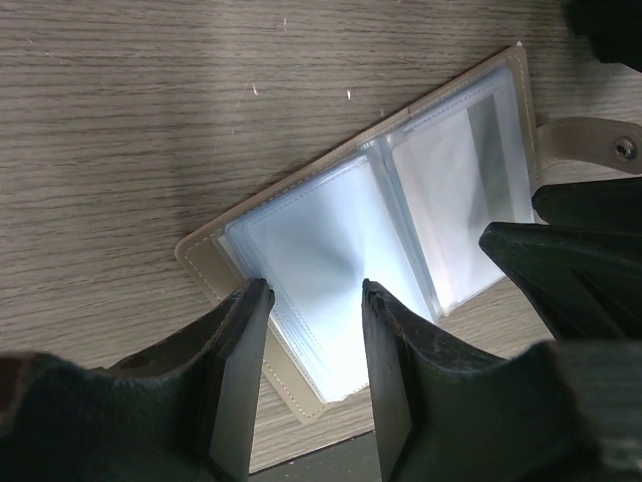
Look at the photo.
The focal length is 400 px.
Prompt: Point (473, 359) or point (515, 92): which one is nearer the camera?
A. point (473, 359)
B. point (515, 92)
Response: A.

